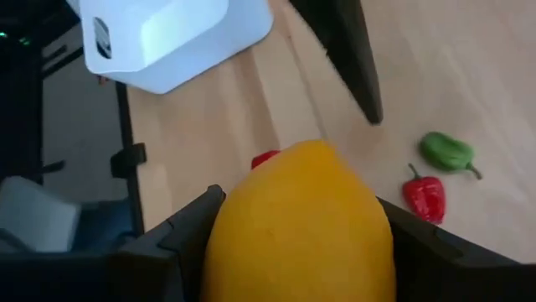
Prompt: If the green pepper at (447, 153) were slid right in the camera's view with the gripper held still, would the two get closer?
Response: no

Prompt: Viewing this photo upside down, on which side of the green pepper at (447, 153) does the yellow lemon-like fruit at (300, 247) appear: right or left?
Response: right

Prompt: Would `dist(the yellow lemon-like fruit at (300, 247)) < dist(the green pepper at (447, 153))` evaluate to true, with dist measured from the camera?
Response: yes

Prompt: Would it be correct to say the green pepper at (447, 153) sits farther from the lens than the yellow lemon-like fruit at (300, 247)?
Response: yes

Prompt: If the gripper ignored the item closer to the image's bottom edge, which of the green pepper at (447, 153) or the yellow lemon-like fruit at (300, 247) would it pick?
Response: the green pepper

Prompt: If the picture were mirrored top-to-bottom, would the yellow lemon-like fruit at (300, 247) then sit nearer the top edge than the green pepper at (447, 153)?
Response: yes

